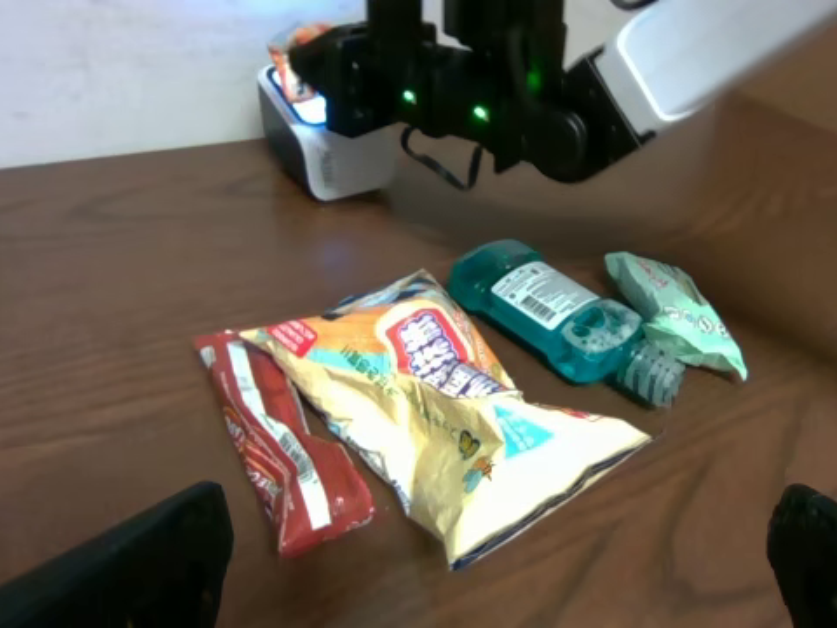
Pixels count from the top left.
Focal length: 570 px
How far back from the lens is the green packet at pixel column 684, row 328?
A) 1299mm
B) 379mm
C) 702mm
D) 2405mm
B
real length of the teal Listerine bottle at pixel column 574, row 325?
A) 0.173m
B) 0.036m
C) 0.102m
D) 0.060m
A
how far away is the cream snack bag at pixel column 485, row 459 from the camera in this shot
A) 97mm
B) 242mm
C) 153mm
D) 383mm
B
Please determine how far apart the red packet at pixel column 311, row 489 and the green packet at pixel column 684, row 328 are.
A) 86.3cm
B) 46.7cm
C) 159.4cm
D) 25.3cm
D
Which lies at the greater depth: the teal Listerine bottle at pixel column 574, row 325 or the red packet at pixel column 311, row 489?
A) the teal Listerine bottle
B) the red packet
A
